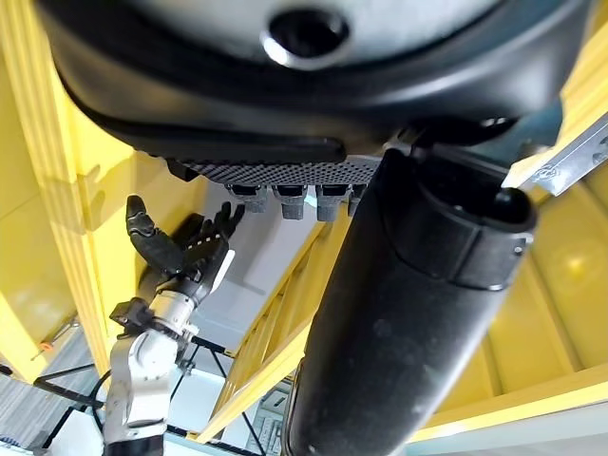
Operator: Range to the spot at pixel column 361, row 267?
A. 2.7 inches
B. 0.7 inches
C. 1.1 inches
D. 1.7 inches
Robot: A
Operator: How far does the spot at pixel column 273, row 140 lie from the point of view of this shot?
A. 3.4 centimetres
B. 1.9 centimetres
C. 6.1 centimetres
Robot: C
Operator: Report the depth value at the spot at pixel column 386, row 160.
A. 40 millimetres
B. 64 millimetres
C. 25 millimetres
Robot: B
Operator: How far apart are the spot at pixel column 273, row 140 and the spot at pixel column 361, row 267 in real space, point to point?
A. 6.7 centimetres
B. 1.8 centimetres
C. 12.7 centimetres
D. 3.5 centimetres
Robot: D
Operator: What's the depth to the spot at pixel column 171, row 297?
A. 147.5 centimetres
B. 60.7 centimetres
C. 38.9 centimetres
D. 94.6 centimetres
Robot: C
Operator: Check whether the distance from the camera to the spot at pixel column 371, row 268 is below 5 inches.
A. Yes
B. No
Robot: A
